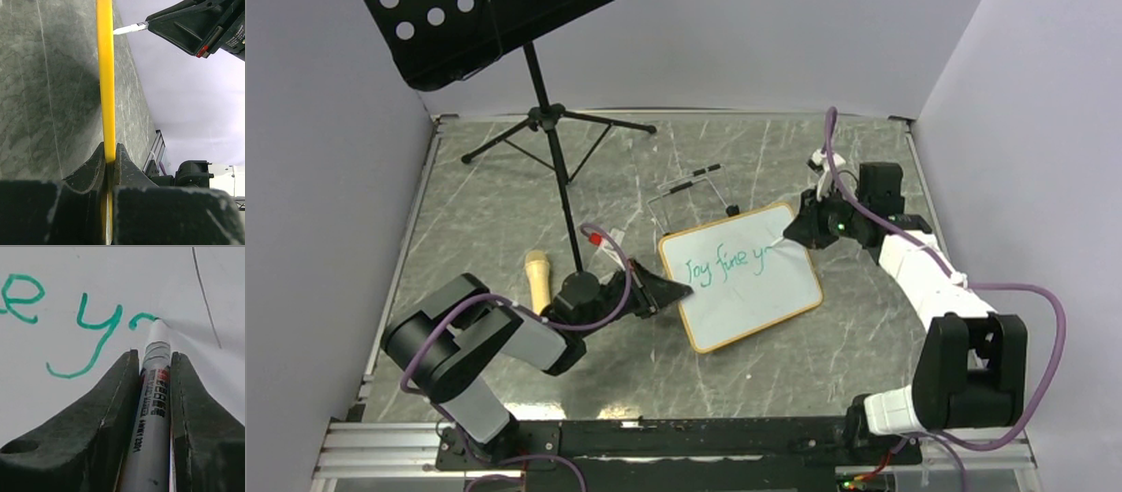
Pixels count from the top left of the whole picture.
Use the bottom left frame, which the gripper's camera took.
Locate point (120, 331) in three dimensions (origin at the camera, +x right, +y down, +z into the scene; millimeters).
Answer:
(-1, -18, 207)

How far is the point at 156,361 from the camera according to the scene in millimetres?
146

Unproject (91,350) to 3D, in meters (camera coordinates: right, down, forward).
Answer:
(-0.014, -0.010, 0.214)

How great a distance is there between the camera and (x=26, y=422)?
0.237 m

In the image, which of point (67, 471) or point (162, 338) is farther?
point (162, 338)

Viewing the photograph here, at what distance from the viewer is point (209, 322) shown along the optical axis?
19.4 centimetres

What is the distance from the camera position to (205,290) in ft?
0.621

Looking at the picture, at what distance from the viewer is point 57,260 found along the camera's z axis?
20.0 cm

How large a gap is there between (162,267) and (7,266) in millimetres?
71

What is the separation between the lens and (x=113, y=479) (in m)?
0.092

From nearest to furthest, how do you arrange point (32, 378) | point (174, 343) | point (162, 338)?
point (162, 338) < point (174, 343) < point (32, 378)

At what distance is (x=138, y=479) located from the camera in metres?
0.088

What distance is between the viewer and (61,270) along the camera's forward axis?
0.662ft

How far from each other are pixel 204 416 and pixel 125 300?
0.115 meters

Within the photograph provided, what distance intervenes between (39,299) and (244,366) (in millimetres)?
98
